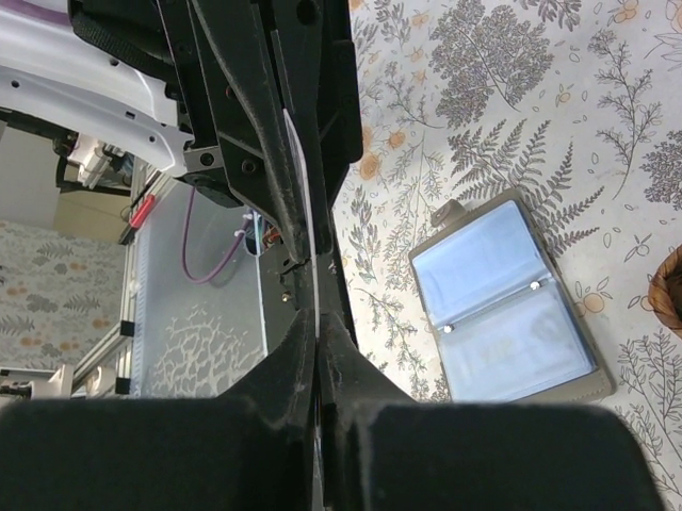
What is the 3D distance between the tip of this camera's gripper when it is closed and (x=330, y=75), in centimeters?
9.8

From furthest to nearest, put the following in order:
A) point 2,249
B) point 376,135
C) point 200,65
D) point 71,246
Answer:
point 71,246
point 2,249
point 376,135
point 200,65

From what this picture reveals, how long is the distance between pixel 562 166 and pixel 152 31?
0.28 meters

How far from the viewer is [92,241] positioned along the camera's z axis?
89.86 inches

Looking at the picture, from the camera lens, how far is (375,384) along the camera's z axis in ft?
0.28

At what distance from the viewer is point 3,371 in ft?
5.79

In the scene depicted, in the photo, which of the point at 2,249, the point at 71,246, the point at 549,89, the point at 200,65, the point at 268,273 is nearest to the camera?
the point at 200,65

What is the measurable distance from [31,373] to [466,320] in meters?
2.05

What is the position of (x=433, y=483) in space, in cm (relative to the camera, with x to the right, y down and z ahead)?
(0.6, 1.5, 3.0)

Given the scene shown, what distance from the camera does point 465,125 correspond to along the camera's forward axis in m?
0.41

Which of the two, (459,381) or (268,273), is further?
(268,273)

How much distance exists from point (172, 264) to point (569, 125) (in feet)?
2.11

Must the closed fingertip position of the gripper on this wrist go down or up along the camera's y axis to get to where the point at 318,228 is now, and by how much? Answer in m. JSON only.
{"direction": "up", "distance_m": 0.028}

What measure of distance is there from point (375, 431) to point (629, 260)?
1.003ft

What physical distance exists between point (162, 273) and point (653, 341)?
2.391 ft

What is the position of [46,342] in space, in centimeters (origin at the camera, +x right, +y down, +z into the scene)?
(-126.6, 37.3, 190.7)

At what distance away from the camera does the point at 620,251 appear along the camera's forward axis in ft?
0.95

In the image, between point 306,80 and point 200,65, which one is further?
point 200,65

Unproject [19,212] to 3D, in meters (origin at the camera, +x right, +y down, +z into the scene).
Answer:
(-1.543, -0.207, 2.130)

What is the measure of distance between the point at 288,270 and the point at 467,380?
0.26m

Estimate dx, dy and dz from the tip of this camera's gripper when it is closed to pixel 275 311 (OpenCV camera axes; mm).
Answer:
(-68, 44, 375)

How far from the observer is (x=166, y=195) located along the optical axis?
0.88m

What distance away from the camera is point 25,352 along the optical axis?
1834 millimetres

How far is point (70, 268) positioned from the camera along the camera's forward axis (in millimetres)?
2141

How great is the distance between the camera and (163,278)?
2.593ft

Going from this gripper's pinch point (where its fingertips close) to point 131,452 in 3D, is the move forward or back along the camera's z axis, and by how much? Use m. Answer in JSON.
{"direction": "back", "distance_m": 0.119}
